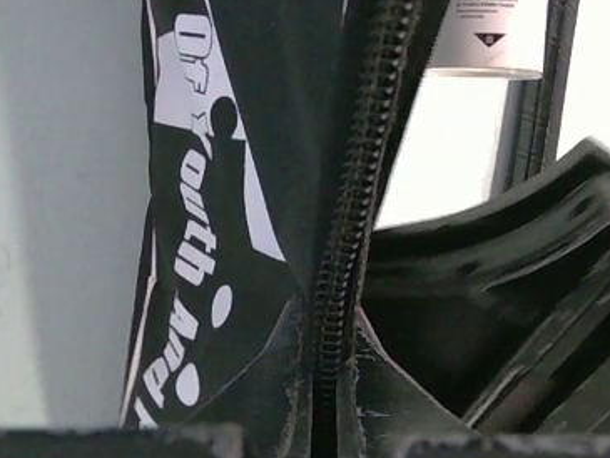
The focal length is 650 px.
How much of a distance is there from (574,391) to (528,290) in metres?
0.03

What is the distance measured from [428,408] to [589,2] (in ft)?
1.34

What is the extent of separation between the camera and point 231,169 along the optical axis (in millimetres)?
154

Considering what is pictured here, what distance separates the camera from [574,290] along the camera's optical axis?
153mm

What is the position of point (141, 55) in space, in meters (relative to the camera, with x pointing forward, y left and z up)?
(0.249, 0.061, 0.065)

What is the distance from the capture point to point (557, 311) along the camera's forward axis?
15.5cm

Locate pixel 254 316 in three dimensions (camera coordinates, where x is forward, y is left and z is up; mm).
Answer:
(152, 12, -20)

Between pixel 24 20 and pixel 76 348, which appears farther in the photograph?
pixel 76 348

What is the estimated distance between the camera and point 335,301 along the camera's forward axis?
0.335ft

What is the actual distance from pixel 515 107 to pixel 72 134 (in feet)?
0.86

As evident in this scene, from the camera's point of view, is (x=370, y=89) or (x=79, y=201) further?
(x=79, y=201)

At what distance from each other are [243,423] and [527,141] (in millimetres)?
344

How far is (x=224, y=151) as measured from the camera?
6.10 inches

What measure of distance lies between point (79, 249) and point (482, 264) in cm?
15.2

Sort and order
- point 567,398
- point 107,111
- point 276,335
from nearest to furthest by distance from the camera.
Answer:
point 276,335
point 567,398
point 107,111

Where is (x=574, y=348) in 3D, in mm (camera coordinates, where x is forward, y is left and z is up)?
(156, -65, -29)

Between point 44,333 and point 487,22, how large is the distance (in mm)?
218

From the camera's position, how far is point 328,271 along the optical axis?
102 mm

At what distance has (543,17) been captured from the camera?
11.51 inches

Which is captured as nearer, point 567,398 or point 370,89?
point 370,89

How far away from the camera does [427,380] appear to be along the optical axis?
175 millimetres

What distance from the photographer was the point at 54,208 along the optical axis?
0.783ft

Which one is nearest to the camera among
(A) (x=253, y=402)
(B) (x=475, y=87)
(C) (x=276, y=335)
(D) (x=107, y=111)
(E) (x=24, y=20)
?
(A) (x=253, y=402)
